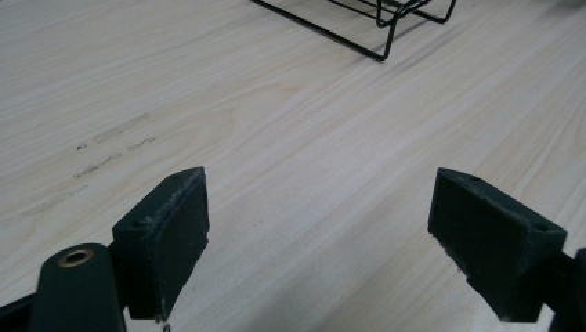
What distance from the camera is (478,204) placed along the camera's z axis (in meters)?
0.077

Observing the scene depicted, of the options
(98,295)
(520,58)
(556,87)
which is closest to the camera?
(98,295)

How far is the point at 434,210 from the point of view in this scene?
9.5cm

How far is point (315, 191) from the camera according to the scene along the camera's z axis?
178 millimetres

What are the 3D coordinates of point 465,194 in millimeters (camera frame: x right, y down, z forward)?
(47, 8, 81)

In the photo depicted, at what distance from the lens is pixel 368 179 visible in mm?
183

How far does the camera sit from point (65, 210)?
0.559ft

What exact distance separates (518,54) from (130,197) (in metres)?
0.337

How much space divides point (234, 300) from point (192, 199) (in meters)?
0.076

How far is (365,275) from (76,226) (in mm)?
158

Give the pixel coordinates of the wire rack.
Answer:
[390, 39]

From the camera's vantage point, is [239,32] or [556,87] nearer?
[556,87]

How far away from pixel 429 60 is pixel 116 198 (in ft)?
0.878

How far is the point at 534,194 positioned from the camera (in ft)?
0.572

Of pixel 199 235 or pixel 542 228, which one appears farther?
pixel 199 235

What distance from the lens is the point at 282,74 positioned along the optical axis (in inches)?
9.94

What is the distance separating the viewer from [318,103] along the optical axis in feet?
0.748

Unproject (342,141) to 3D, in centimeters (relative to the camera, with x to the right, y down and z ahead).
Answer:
(3.4, -1.6, 20.3)
